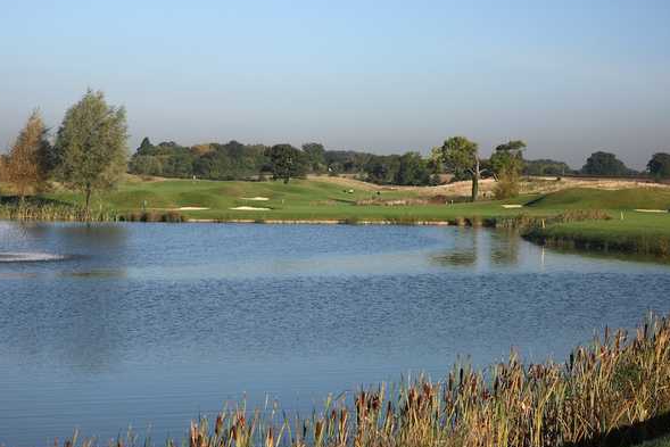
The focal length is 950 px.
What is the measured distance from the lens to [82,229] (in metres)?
70.7

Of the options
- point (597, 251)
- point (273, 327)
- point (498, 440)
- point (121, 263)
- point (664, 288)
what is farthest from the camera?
point (597, 251)

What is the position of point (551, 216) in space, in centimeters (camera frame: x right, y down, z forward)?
(1796, -57, 7899)

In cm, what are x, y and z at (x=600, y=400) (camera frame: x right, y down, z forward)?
(377, 252, 1349)

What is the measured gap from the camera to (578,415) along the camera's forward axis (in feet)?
41.9

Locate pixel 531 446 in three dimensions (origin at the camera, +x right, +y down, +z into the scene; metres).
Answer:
(2.53, 2.86, 12.21)

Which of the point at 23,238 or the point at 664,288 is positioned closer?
the point at 664,288

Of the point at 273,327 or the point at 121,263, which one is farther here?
the point at 121,263

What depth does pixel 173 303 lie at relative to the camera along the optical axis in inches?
1219

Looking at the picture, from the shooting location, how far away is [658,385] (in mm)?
15096

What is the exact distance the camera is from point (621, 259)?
48.7 metres

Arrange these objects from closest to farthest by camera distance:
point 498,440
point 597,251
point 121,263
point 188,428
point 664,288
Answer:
point 498,440, point 188,428, point 664,288, point 121,263, point 597,251

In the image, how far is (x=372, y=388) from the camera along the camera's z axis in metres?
18.0

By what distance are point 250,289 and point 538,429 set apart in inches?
934

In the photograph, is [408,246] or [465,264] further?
[408,246]

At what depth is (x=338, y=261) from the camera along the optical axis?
4797 centimetres

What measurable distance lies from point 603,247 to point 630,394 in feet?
140

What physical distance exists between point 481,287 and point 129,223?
46.6 metres

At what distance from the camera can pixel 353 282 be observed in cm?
3802

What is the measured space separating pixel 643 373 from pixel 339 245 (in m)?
43.5

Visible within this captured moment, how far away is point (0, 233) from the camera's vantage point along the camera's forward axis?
2545 inches

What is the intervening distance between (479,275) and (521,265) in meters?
5.50

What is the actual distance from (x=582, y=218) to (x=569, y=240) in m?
16.1
